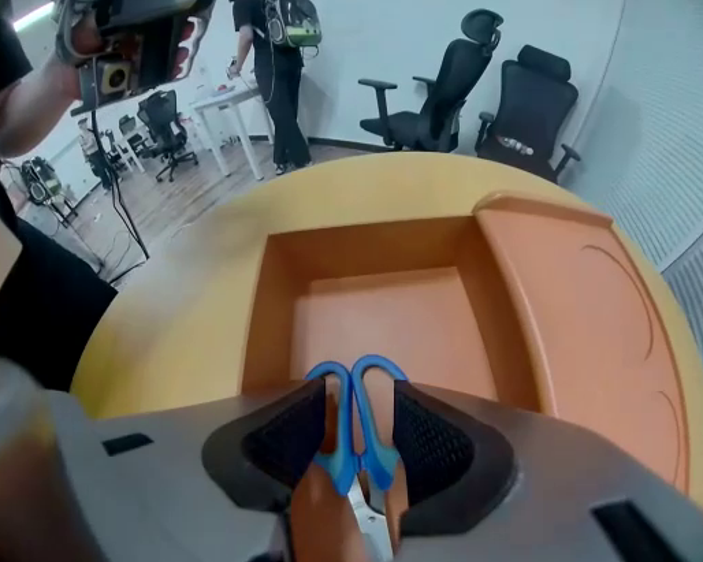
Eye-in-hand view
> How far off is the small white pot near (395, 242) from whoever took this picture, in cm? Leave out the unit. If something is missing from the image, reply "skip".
skip
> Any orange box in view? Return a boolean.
true
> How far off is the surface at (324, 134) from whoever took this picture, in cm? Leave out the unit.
182
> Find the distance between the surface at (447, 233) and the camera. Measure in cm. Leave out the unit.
13
